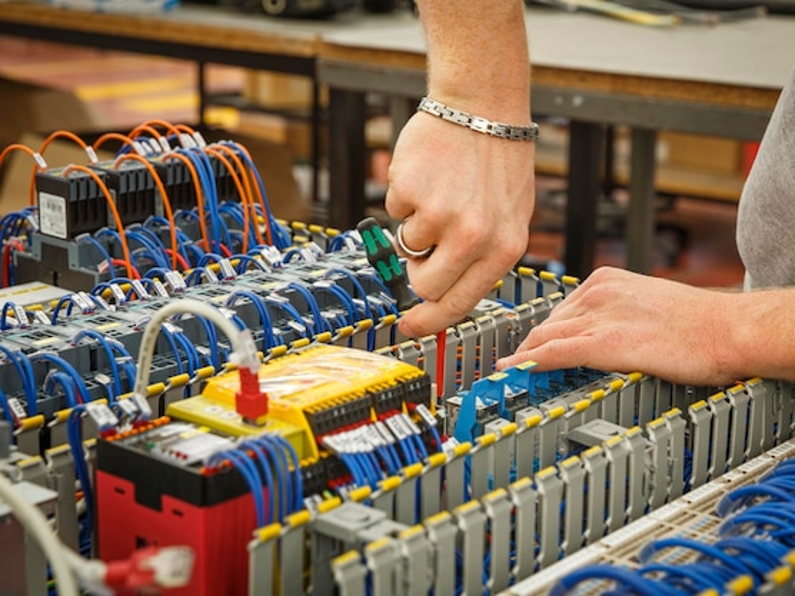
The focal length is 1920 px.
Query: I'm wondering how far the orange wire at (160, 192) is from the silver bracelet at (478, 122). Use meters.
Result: I get 0.353 meters.
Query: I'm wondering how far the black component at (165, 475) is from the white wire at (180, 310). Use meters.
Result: I get 0.074 meters.
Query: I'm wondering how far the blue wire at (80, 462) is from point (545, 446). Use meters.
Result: I get 0.234 meters.
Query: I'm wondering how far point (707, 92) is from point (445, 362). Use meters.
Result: I get 0.702 meters.
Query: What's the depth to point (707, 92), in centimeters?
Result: Roughly 172.0 centimeters from the viewpoint.
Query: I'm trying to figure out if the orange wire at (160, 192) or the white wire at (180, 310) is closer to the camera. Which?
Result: The white wire, it seems.
